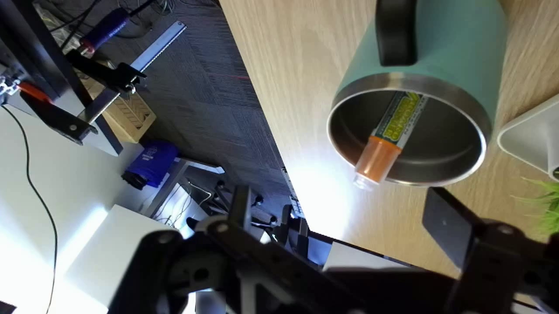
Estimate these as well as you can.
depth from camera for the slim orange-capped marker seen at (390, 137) 0.20 m
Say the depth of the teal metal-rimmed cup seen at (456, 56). 0.15 m
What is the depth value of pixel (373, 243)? 0.62 m
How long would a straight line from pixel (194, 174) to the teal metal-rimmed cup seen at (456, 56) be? 2.89 m
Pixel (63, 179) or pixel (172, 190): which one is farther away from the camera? Pixel (172, 190)
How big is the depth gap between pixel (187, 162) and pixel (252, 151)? 0.50 m
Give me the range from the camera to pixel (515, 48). 0.23 m
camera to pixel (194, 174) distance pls 2.91 m
